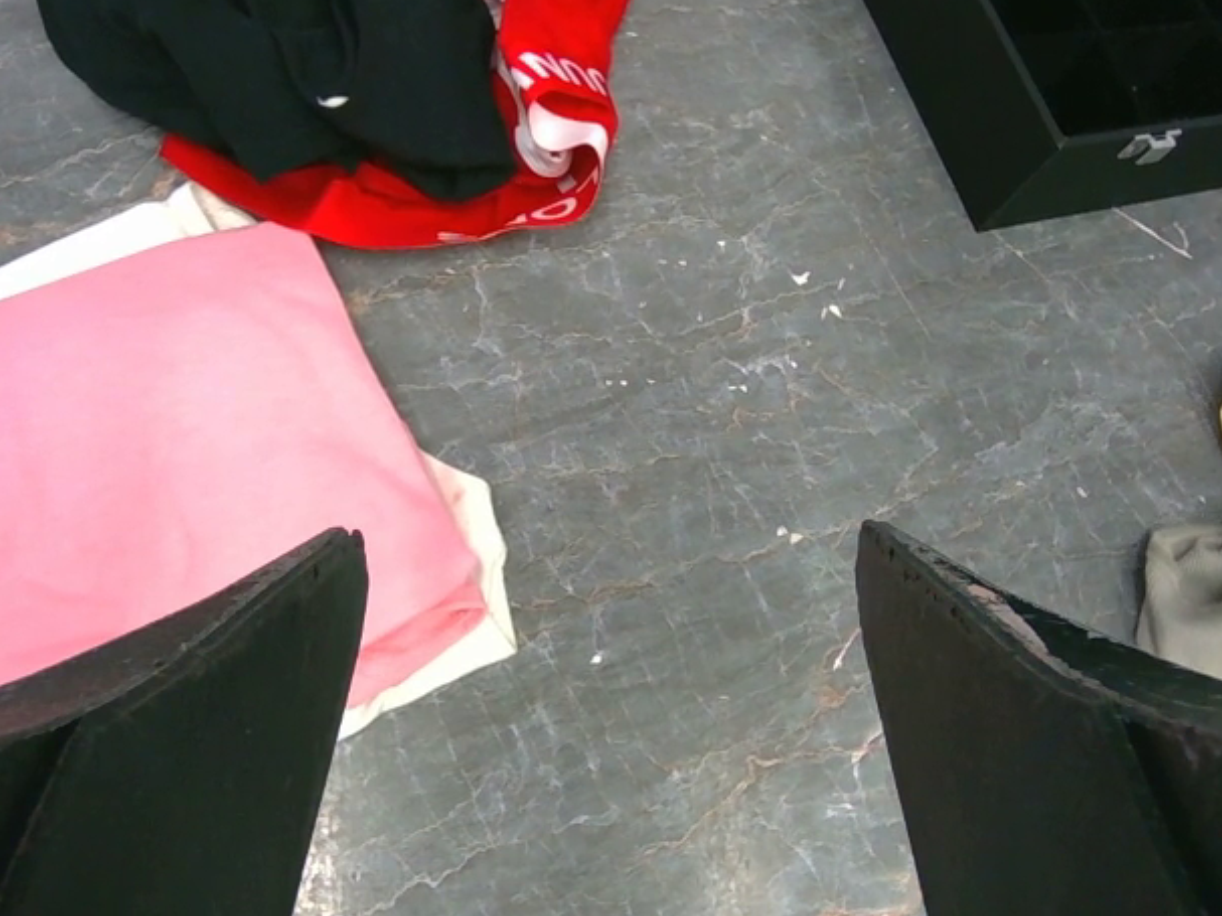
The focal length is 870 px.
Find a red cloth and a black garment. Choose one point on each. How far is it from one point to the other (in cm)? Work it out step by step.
Red cloth: pixel (560, 143), depth ≈ 39.8 cm
Black garment: pixel (300, 57), depth ≈ 39.3 cm
Offset in the image plane ≈ 12.4 cm
Depth offset = 39.8 - 39.3 = 0.5 cm
Straight-line distance = √(offset in the image plane² + depth offset²) = √(12.4² + 0.5²) = 12.4 cm
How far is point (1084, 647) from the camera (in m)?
0.091
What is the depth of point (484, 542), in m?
0.370
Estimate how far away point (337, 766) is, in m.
0.346
